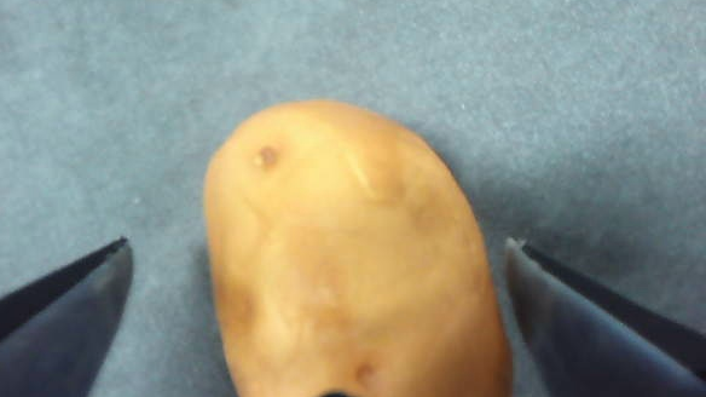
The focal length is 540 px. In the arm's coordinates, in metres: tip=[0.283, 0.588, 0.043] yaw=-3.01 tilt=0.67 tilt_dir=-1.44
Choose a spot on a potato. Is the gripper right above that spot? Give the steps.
Potato: pixel (349, 271)
Where the gripper would land: (328, 252)
Gap right in the picture: about 0.004 m
Gap up in the picture: about -0.007 m
Picture right, in the arm's axes = (cos(yaw), sin(yaw)) = (cos(-3.01), sin(-3.01)) = (-0.991, -0.131)
Picture up, in the arm's axes = (-sin(yaw), cos(yaw)) = (0.131, -0.991)
Move = gap right * picture right + gap up * picture up = 0.004 * (-0.991, -0.131) + (-0.007) * (0.131, -0.991) = (-0.005, 0.006) m
New position = tip + move = (0.283, 0.588) + (-0.005, 0.006) = (0.278, 0.594) m
Distance to move = sqrt((-0.005)^2 + 0.006^2) = 0.008 m
Lined up (within 0.02 m)? 0.008 < 0.02, so yes
